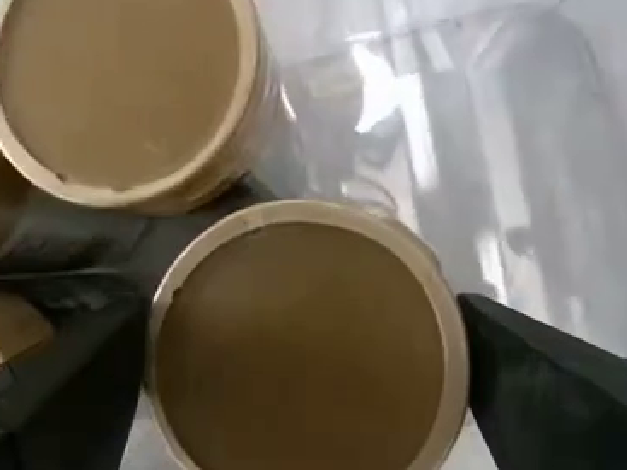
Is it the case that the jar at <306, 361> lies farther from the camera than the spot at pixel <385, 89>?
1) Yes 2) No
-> 2
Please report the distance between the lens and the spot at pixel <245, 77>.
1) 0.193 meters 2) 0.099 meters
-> 2
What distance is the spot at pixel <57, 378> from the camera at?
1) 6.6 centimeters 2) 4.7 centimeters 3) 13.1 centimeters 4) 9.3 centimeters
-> 1
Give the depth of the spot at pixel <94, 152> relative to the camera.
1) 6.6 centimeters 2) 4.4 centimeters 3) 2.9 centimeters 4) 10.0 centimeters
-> 4
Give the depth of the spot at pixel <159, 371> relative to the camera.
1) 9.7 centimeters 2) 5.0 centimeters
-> 1
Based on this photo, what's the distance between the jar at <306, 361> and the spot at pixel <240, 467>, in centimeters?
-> 2.2 centimeters
